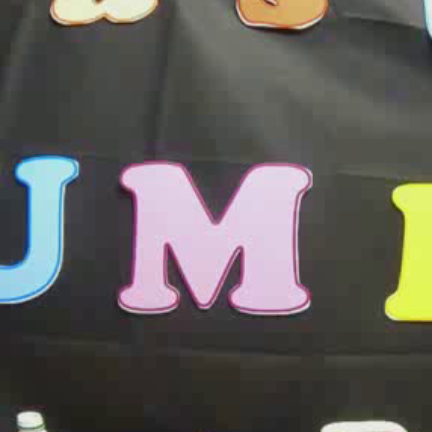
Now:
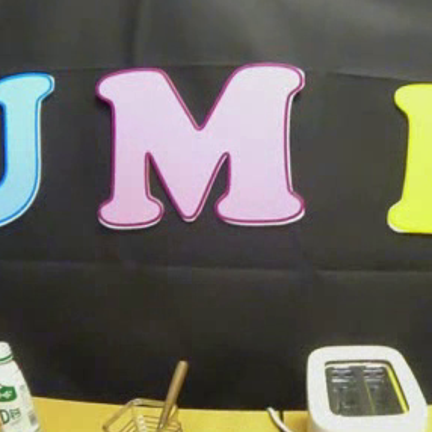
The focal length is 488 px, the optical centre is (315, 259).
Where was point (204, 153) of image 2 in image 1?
[219, 246]
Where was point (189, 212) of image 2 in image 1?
[204, 300]
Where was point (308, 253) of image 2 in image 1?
[312, 339]
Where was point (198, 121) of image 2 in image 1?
[214, 216]
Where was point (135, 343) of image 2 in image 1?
[151, 418]
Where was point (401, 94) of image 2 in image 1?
[397, 193]
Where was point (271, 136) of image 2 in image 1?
[280, 233]
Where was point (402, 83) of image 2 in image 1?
[399, 183]
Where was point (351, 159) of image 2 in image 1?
[352, 254]
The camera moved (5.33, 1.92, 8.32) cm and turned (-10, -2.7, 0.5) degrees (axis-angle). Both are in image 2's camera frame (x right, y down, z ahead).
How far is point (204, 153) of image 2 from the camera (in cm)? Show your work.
In image 1: (219, 246)
Lens distortion: too large to triangulate
Depth ≈ 82.1 cm
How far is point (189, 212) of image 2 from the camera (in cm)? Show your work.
In image 1: (204, 300)
Lens distortion: too large to triangulate
Depth ≈ 83.9 cm
